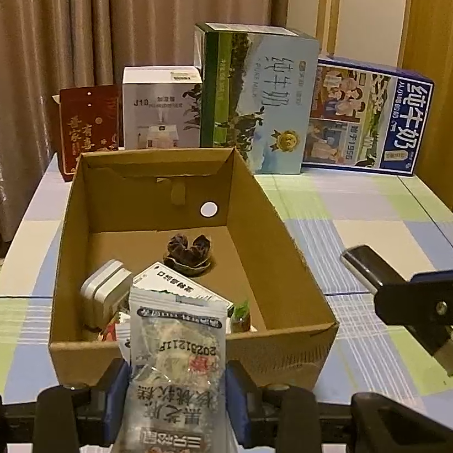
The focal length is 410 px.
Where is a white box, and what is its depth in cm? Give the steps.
Pixel: (162, 107)
Opposite edges: (122, 108), (200, 107)
Span in pixels = √((200 - 122)² + (108 - 107)²) = 78 px
Real span ≈ 13.4 cm
Depth = focal length × real span / span in pixels = 410 × 13.4 / 78 = 70.4 cm
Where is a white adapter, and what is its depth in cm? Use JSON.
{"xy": [104, 289], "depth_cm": 42.2}
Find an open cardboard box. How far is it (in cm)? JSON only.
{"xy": [300, 350], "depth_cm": 30.1}
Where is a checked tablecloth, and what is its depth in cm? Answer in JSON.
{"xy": [383, 217], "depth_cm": 66.9}
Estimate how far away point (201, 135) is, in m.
0.711
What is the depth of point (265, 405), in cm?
10.3
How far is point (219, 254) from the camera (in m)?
0.574
